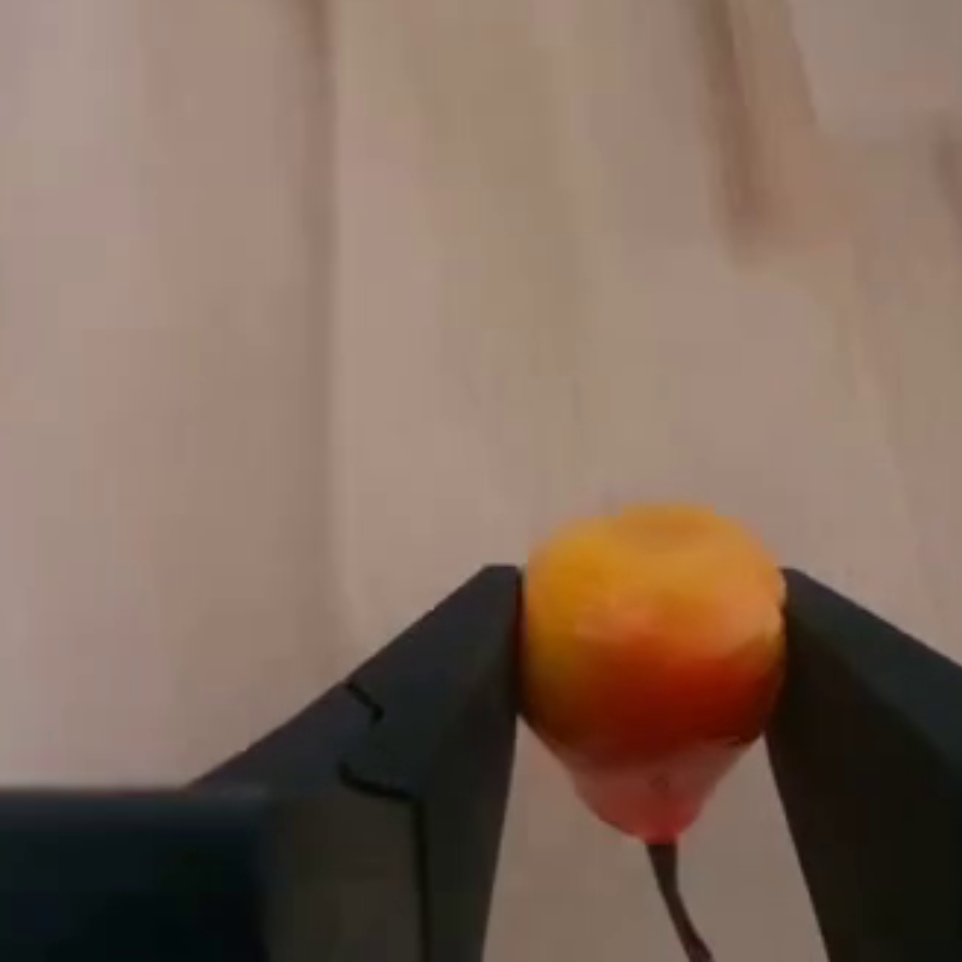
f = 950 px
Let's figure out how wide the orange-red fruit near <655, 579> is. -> 1 in
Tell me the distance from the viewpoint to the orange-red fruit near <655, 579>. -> 3 in
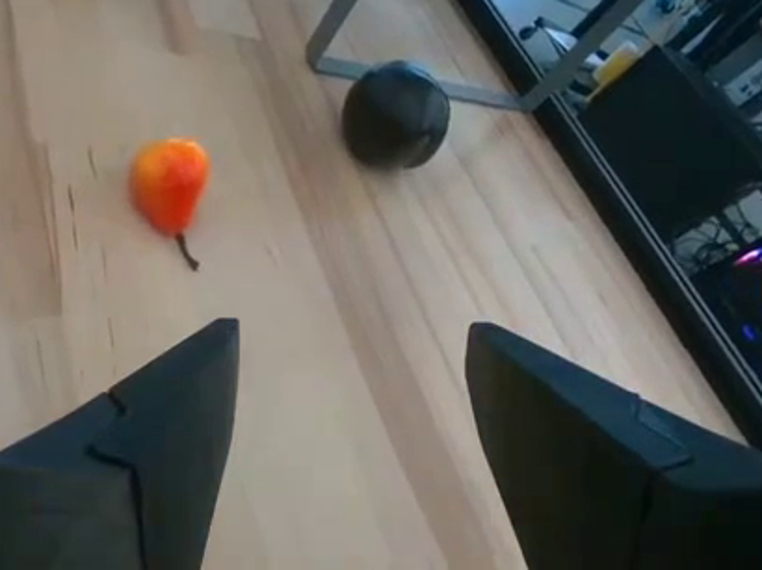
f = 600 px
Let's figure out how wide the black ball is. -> 2 in
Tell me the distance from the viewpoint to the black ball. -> 12 in
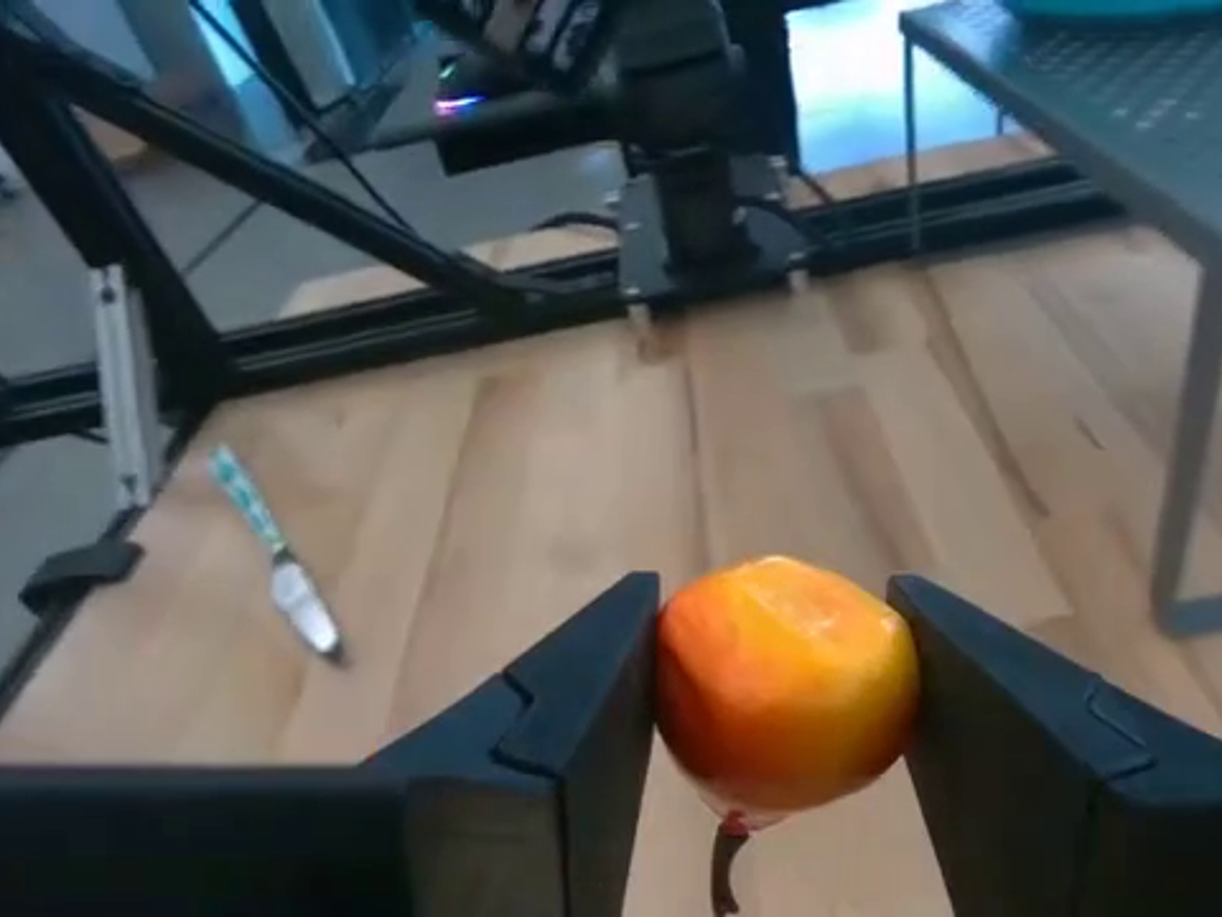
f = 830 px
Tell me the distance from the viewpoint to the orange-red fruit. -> 3 in
